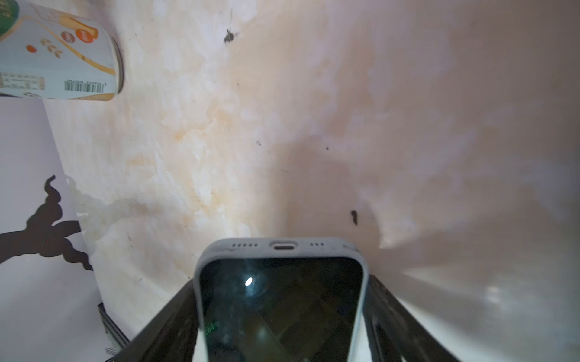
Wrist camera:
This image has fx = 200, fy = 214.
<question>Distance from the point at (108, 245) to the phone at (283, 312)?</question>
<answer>41.1 centimetres.</answer>
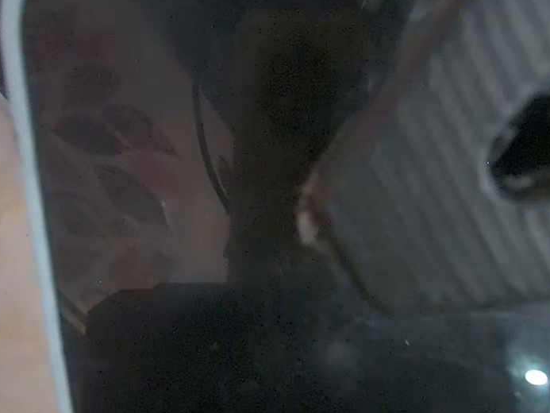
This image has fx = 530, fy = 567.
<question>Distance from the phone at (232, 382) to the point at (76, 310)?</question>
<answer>2.3 centimetres.</answer>
